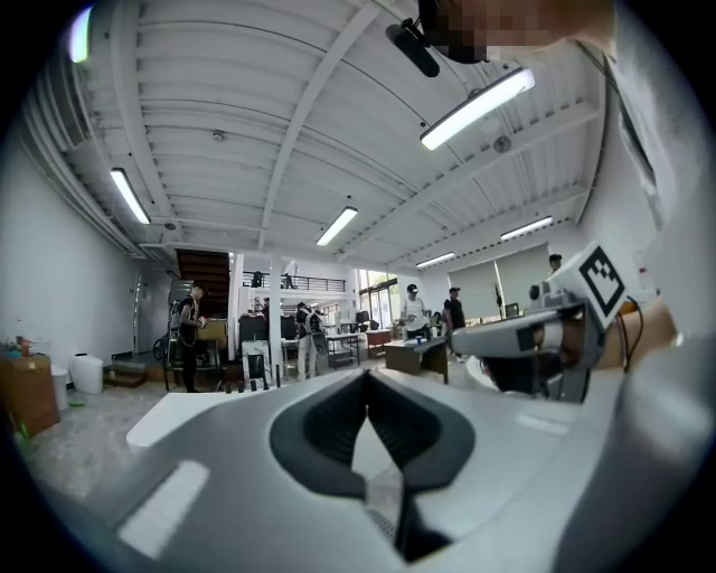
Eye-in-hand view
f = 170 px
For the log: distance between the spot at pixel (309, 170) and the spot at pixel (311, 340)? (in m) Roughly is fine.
2.58 m
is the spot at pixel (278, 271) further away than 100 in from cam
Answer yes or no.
Yes
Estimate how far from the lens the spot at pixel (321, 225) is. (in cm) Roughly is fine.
293 cm
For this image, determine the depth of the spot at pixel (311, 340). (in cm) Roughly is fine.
280 cm
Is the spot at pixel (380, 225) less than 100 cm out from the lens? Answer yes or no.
No
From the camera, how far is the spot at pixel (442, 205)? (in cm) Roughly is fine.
252 cm
